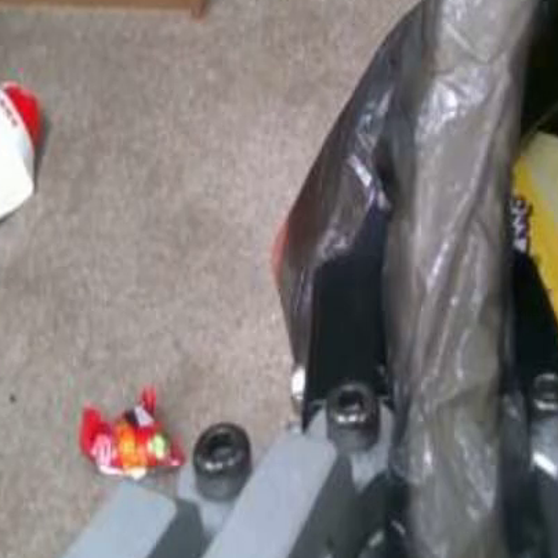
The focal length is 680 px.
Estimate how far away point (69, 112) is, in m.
0.629
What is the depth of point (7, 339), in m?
0.479
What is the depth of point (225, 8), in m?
0.746
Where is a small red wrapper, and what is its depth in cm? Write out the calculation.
Position in the image: (129, 438)
Edges: (82, 452), (164, 427)
Size in the image = √((164 − 82)² + (452 − 427)²) = 86 px
True size ≈ 5.3 cm
Distance from the camera = focal length × true size ÷ size in the image = 680 × 5.3 ÷ 86 = 41.9 cm
